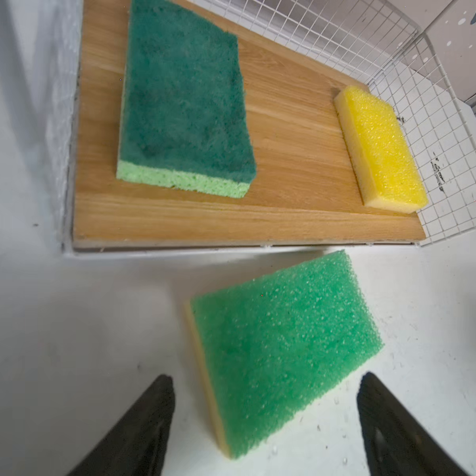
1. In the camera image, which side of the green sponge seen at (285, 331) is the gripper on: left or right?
left
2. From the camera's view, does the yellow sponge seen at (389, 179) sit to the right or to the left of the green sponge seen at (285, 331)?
right
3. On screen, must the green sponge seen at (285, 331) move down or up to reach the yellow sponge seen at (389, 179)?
up
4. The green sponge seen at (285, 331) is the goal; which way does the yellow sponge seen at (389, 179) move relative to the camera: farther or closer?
closer
